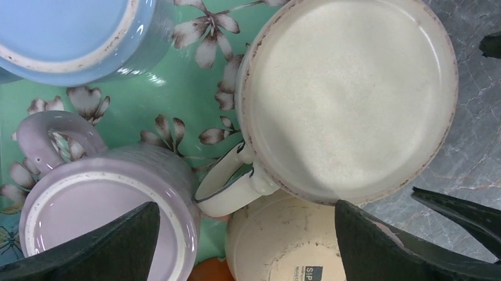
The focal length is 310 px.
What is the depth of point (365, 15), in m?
0.128
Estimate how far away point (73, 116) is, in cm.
21.2
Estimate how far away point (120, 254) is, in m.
0.103
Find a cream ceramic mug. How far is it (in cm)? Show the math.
Location: (347, 79)
Opposite edges: (236, 107), (455, 107)
Size in pixels = 455 - 236 = 219 px
Actual size ≈ 10.1 cm
Distance = focal length × actual size / size in pixels = 310 × 10.1 / 219 = 14.3 cm
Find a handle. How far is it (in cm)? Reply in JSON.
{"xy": [44, 122], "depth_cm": 18.0}
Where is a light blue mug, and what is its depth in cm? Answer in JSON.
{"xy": [63, 42], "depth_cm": 14.7}
